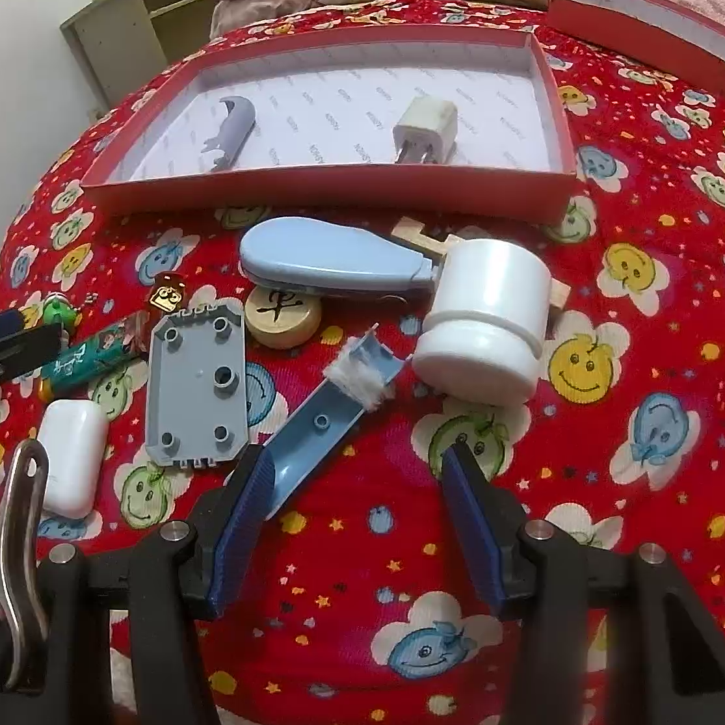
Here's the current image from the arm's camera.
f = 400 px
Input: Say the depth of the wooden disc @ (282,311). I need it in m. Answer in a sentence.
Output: Looking through the camera, the wooden disc @ (282,311) is about 0.153 m away.
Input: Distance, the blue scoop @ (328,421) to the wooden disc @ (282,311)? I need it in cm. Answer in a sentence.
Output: The 3D distance between the blue scoop @ (328,421) and the wooden disc @ (282,311) comes to 4.7 cm.
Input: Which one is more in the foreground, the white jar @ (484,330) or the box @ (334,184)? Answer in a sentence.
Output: In this photo, of the white jar @ (484,330) and the box @ (334,184), the one closer to the camera is the white jar.
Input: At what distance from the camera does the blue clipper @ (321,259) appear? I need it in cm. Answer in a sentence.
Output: From the viewpoint of this photo, the blue clipper @ (321,259) is 14.8 cm away.
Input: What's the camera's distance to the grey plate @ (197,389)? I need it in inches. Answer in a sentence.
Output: Looking through the camera, the grey plate @ (197,389) is about 6.0 in away.
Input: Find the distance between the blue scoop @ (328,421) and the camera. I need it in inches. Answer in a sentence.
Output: The range from the camera to the blue scoop @ (328,421) is 5.3 in.
